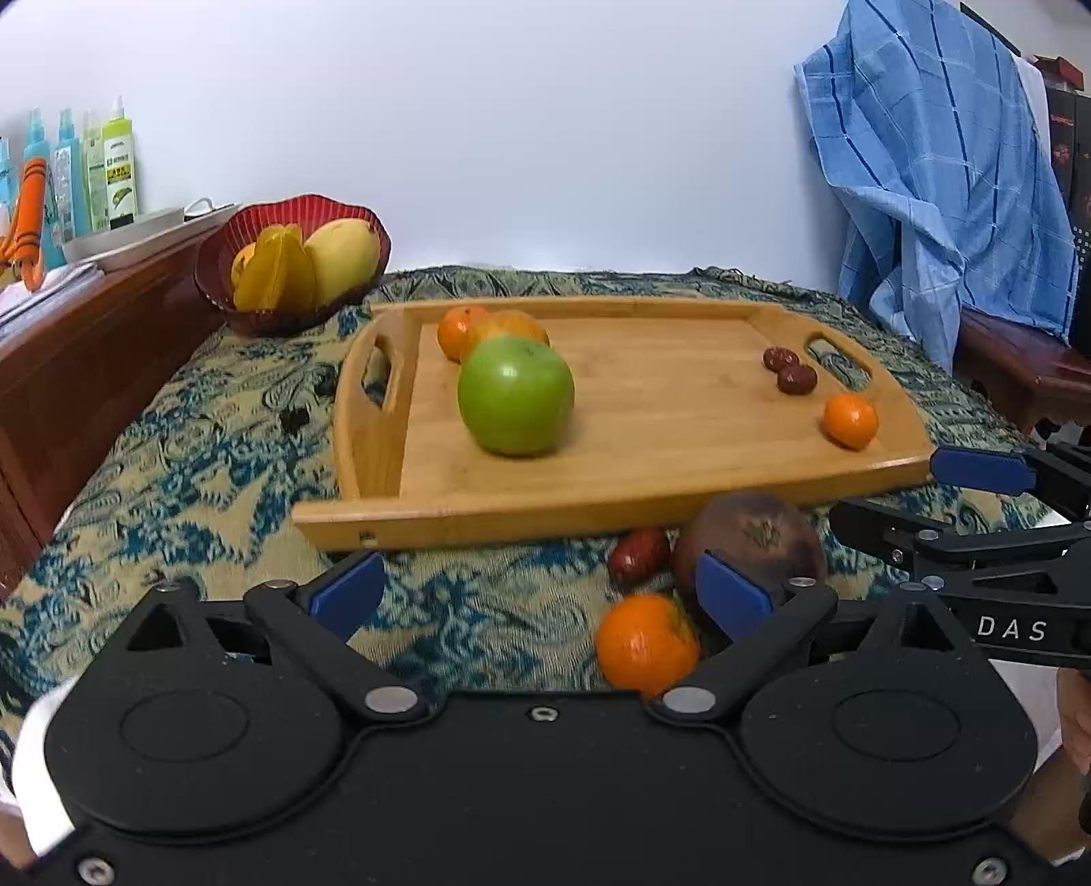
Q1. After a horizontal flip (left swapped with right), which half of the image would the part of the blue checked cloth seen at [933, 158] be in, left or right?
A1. Left.

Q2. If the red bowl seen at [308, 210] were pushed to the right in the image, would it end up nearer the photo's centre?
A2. Yes.

